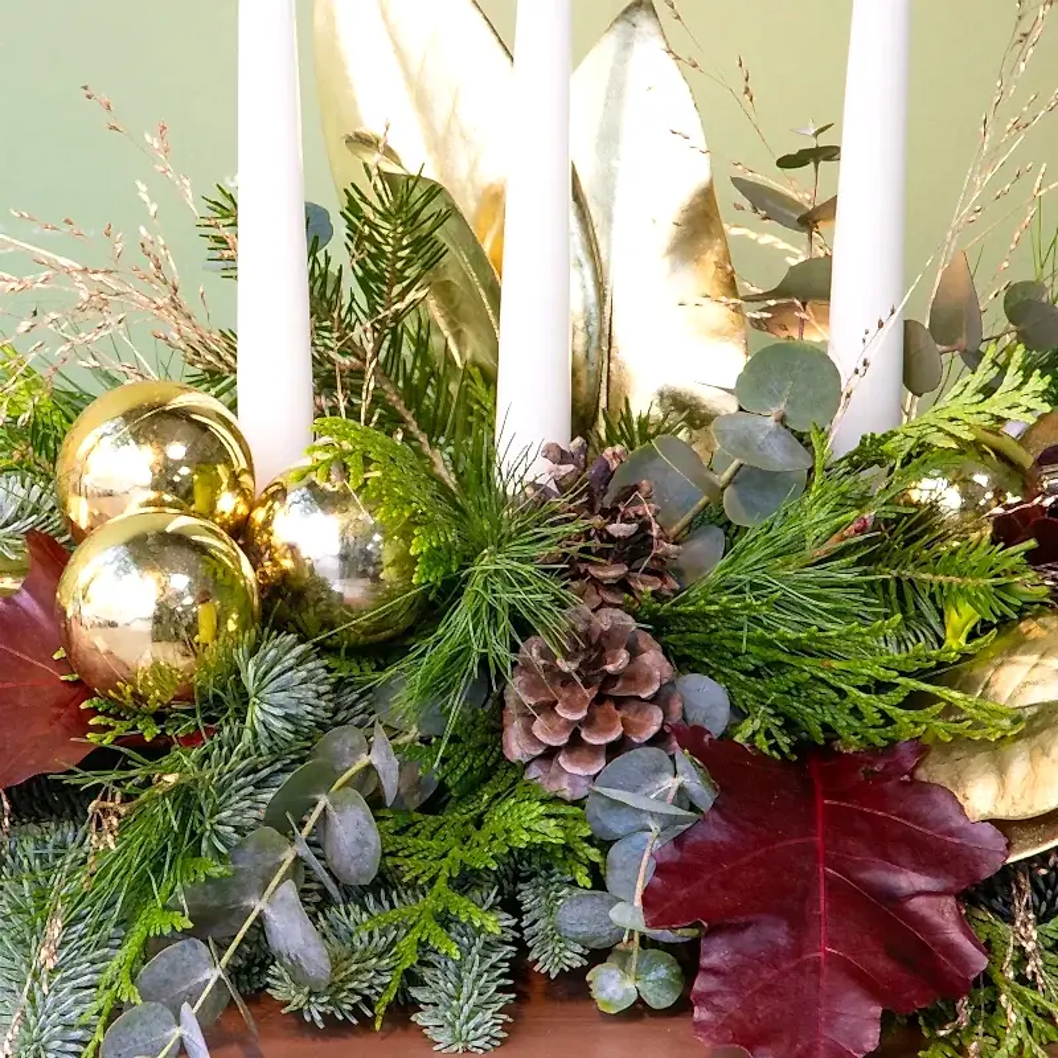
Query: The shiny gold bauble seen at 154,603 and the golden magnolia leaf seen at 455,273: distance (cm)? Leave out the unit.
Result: 21.2
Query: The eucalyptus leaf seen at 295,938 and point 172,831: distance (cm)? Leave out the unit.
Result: 5.1
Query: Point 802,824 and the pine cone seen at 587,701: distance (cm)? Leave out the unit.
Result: 7.1
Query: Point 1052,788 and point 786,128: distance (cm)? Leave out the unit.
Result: 44.1
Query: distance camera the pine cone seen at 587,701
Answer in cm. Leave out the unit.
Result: 45.1
